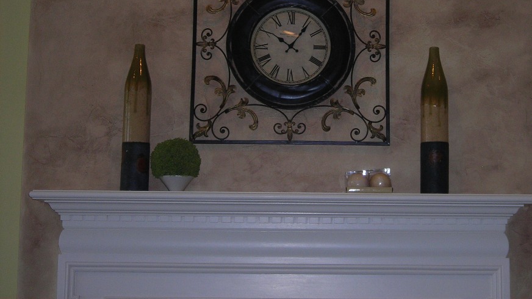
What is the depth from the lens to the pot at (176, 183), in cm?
403.4
